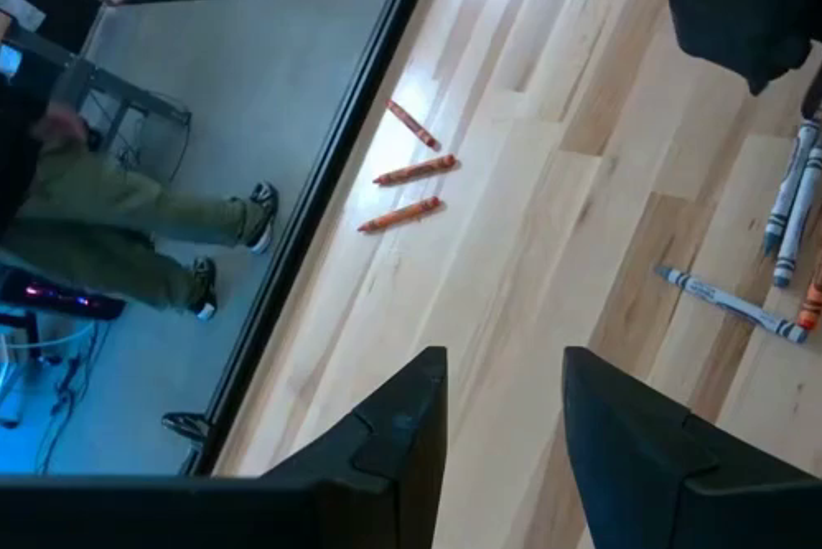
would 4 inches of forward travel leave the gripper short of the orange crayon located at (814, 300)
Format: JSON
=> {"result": true}
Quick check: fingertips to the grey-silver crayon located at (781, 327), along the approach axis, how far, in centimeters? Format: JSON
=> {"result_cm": 16.5}
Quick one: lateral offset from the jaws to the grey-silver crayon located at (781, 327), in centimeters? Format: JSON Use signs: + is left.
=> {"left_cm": -16.2}
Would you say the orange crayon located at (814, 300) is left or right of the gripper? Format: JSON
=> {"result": "right"}
